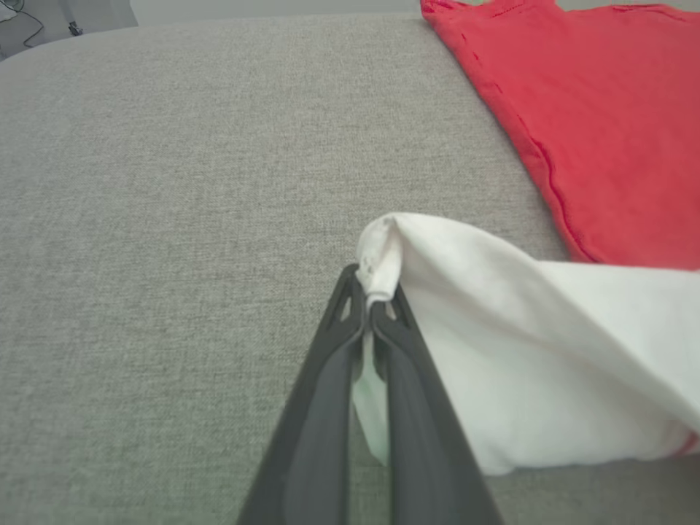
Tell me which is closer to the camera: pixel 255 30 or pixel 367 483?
pixel 367 483

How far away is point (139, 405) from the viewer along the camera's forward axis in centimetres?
10.7

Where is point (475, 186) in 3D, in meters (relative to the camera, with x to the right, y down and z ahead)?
(0.053, -0.033, 0.150)

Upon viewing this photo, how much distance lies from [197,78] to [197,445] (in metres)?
0.201

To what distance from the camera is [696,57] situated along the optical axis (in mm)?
209

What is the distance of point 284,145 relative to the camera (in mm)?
169

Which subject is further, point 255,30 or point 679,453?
point 255,30

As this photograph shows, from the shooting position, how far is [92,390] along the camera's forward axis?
4.33 inches

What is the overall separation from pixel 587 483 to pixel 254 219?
0.137 meters

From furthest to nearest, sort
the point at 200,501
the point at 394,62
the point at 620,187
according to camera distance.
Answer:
the point at 394,62, the point at 620,187, the point at 200,501

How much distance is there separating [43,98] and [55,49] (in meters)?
0.088

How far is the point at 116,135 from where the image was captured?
18.0 cm

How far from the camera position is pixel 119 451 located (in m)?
0.101

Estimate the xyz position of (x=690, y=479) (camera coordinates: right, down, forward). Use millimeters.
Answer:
(93, 60, 93)

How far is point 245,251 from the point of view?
0.135 m

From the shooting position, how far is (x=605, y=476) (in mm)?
94

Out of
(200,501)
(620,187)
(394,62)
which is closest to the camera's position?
(200,501)

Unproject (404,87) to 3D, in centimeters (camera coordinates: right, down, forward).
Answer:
(3.0, -9.7, 19.4)

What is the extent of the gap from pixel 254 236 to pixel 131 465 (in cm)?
8.1

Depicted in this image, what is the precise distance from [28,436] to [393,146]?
16.9cm

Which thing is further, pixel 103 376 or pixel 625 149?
pixel 625 149

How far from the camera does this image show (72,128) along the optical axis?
0.615 ft

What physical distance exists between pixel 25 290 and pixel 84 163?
0.230ft
